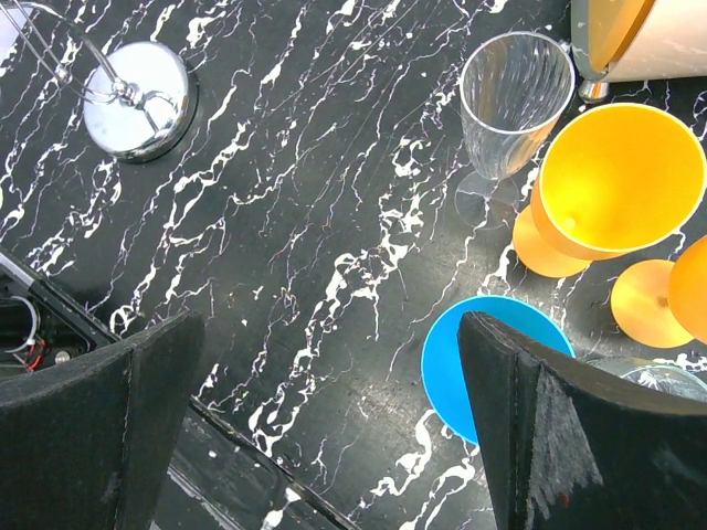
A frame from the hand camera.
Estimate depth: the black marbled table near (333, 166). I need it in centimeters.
45.2 centimetres
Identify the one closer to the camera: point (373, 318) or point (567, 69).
point (567, 69)
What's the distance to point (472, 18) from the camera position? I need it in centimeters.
43.7 centimetres
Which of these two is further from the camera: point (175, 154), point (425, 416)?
point (175, 154)
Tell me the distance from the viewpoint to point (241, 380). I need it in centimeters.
44.5 centimetres
